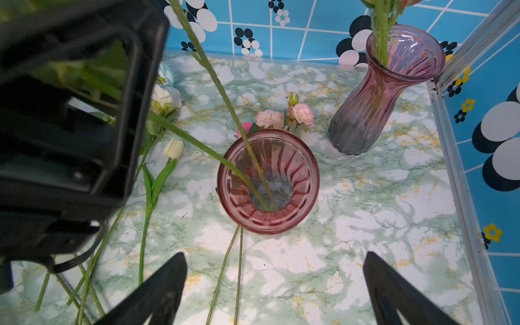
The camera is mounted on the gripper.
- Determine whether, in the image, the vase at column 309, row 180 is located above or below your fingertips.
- In the image, the vase at column 309, row 180 is above the fingertips.
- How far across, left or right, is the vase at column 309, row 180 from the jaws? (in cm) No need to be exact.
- 4 cm right, approximately.
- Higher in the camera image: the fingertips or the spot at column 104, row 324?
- The fingertips are higher in the camera image.
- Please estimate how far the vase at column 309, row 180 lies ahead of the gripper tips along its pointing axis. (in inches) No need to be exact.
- 3 in.
